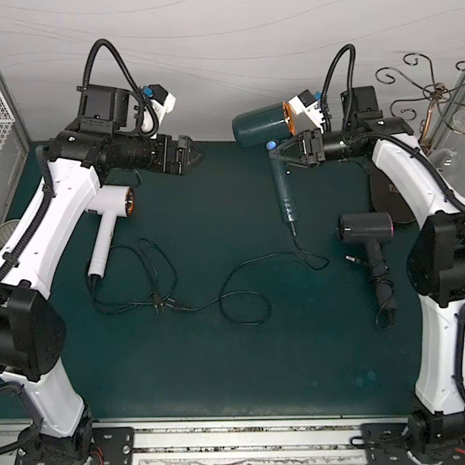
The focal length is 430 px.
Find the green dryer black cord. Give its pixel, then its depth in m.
(170, 310), 0.914 m
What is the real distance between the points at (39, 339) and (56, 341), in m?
0.047
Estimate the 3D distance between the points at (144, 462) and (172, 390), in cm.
12.3
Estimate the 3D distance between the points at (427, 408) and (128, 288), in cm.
60.6
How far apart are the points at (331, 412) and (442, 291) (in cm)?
35.9
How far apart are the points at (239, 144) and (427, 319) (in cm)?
44.5
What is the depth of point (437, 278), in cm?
58.7
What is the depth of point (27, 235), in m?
0.496
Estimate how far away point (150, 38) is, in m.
1.021
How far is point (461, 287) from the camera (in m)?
0.598
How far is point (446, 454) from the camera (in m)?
0.694
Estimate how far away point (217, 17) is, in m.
0.981
